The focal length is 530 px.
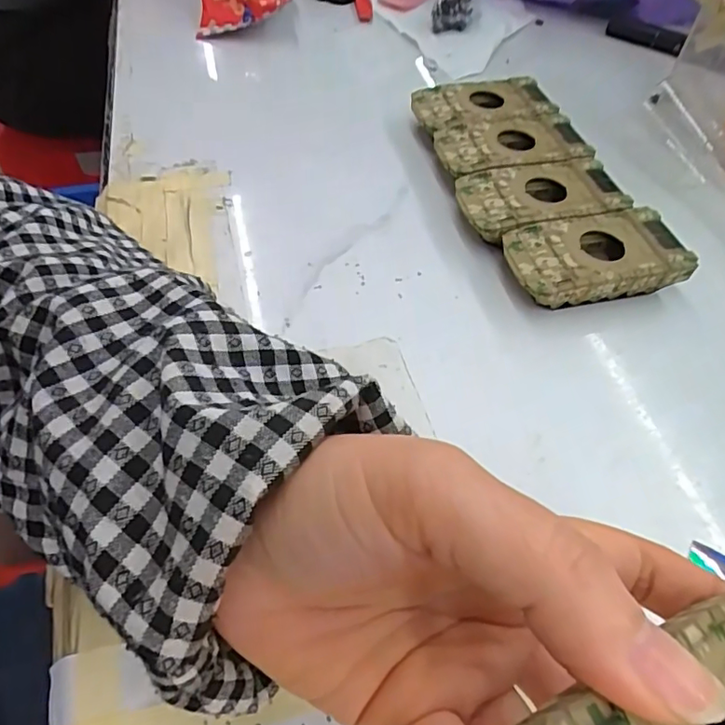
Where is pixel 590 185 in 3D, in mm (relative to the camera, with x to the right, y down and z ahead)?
(136, -105, 317)

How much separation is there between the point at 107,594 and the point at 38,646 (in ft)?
1.005

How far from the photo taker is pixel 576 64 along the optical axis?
0.502m

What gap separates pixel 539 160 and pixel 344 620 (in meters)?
0.299

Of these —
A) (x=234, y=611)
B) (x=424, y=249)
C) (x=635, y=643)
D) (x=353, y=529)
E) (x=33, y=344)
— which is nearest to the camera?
(x=635, y=643)

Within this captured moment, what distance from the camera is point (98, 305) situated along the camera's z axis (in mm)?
160

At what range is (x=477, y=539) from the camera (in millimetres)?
96

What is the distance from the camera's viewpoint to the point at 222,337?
15.3 cm

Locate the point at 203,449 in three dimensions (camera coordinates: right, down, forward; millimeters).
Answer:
(-35, 19, 117)

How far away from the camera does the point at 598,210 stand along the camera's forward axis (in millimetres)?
307

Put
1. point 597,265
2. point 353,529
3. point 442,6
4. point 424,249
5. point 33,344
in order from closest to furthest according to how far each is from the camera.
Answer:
1. point 353,529
2. point 33,344
3. point 597,265
4. point 424,249
5. point 442,6

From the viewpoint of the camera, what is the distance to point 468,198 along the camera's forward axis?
31.2 cm

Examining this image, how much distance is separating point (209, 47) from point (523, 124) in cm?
28.4

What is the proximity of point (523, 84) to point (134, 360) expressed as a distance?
0.360 m

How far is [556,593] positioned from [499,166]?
29.0 centimetres

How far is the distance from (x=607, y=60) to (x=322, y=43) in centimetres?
27.0

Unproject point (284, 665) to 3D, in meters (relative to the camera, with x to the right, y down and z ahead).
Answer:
(-0.020, 0.077, 0.135)

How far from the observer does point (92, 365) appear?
0.488ft

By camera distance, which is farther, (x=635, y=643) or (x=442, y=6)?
(x=442, y=6)

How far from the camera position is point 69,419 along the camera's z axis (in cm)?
13.6

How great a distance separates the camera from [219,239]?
0.311 meters

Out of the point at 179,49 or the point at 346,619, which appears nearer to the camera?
the point at 346,619

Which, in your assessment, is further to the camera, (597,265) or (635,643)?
(597,265)
